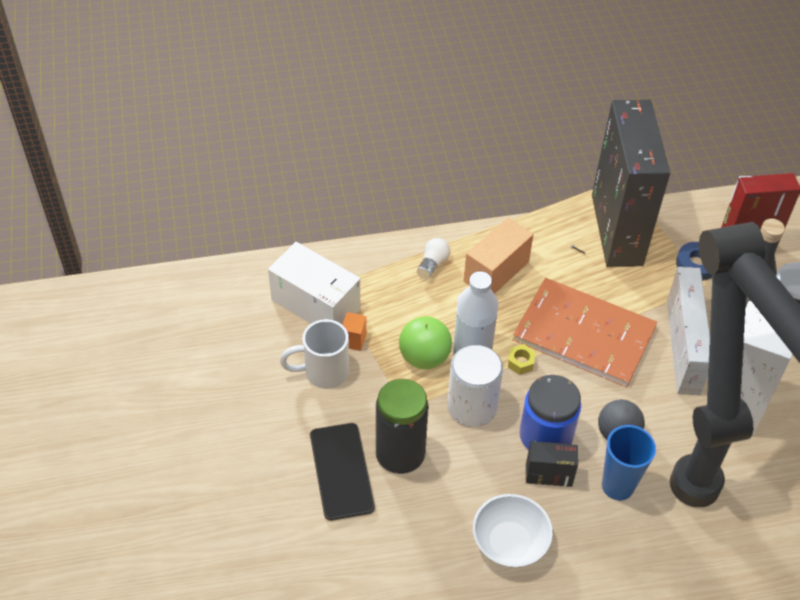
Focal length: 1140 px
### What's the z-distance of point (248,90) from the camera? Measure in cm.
around 349 cm

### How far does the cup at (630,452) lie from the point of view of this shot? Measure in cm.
around 159 cm

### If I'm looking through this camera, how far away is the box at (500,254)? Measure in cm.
around 179 cm

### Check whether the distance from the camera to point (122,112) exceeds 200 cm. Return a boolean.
true

